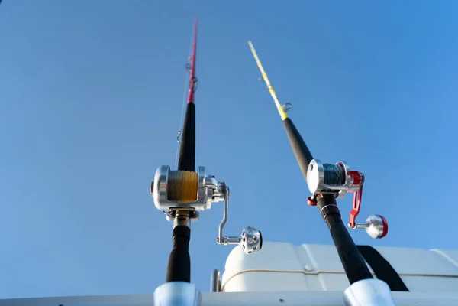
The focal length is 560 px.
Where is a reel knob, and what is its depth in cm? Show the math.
Position in the image: (244, 240)
Endpoints: (216, 239), (262, 240)
Span in pixels = sqrt((262 - 216)^2 + (240 - 239)^2) = 46 px
Physical span: about 7.0 cm
Distance = focal length * physical span / span in pixels = 560 * 7.0 / 46 = 85.2 cm
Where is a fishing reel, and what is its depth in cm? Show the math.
Position in the image: (197, 200)
Endpoints: (156, 174), (261, 243)
Span in pixels = sqrt((261 - 156)^2 + (243 - 174)^2) = 126 px
Physical span: about 18.4 cm
Distance = focal length * physical span / span in pixels = 560 * 18.4 / 126 = 81.8 cm
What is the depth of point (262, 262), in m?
1.134
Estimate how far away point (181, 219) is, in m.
0.831
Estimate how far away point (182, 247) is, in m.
0.798
